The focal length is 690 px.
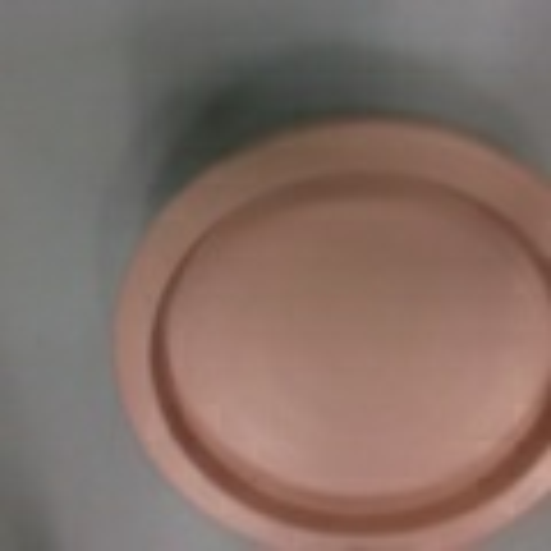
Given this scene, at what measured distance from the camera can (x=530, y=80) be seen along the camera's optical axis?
0.170 m

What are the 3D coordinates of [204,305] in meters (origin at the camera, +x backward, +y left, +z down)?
(-0.201, 0.027, 0.002)

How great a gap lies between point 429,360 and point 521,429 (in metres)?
0.033

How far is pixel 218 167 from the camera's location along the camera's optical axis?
6.45 inches

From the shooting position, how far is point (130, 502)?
234 mm

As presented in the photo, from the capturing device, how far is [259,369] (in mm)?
209

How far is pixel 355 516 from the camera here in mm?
215

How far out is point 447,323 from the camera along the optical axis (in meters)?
0.199

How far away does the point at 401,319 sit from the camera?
199 mm

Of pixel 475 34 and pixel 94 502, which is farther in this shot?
pixel 94 502

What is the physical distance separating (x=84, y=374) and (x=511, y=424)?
0.422ft

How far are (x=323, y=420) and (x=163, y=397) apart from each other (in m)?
0.050

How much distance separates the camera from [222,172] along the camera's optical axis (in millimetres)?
164

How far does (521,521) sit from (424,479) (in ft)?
0.125

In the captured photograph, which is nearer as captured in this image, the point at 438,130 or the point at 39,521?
the point at 438,130

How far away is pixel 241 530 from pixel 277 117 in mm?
122

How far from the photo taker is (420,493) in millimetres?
213

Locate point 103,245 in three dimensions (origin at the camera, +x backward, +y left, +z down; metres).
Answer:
(-0.197, 0.055, -0.015)

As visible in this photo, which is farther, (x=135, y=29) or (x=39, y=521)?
(x=39, y=521)

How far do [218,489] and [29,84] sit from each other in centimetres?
12.2

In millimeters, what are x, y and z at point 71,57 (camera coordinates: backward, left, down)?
(-178, 57, -61)
